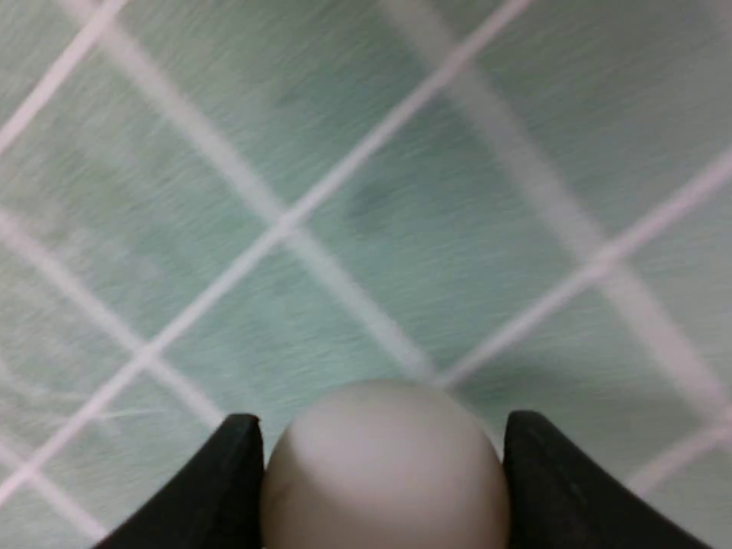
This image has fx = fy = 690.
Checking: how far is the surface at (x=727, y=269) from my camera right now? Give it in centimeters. 12.8 cm.
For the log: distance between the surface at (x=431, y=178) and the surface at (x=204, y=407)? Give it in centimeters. 6.6 cm.
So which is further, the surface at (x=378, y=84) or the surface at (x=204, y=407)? The surface at (x=204, y=407).
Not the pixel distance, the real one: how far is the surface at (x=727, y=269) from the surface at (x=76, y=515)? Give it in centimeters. 14.2 cm.
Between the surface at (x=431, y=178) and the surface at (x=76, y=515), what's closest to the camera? The surface at (x=431, y=178).
